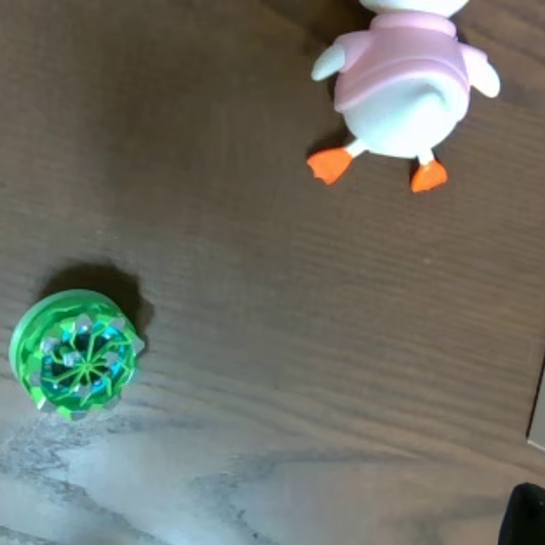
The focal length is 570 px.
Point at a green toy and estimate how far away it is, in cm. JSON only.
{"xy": [77, 345], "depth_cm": 22.8}
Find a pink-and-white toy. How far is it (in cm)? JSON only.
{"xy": [411, 72], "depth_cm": 21.5}
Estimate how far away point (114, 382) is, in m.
0.240
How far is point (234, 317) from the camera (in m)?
0.269
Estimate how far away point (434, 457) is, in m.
0.292
